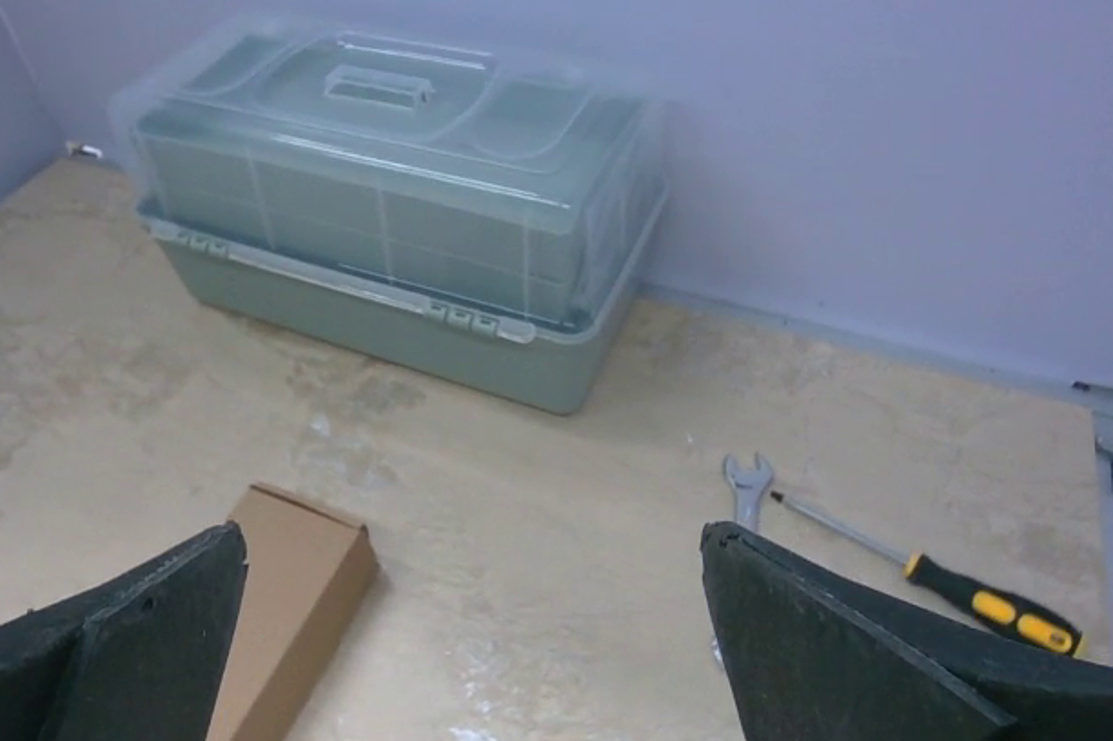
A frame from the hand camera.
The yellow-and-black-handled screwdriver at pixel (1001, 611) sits 48.7 centimetres from the camera.
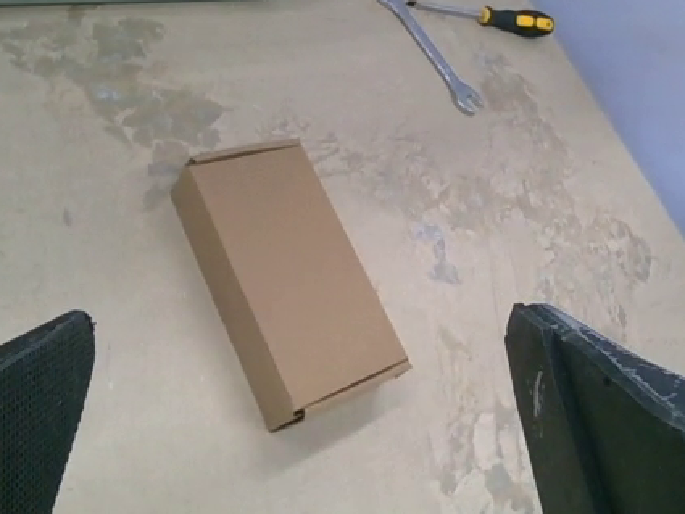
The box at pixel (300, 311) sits 44.2 centimetres from the camera.
